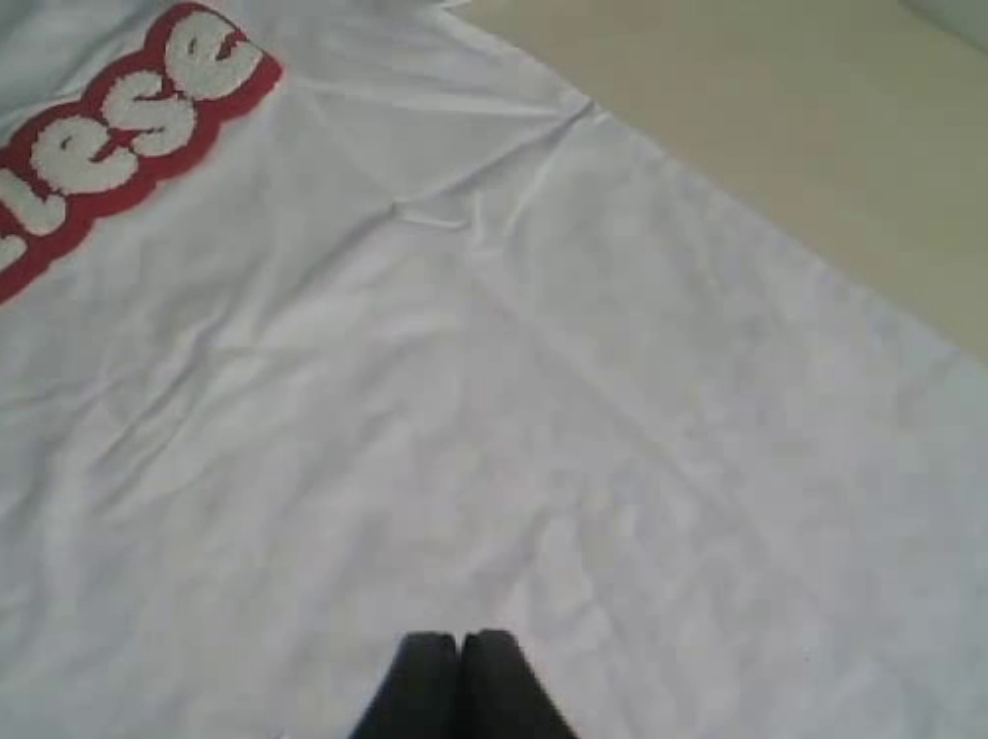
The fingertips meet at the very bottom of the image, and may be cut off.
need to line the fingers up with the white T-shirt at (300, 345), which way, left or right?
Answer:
left
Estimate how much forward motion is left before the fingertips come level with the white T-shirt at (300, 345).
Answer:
0.273 m
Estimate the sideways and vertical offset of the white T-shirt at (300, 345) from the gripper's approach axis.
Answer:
left by 0.059 m / down by 0.028 m
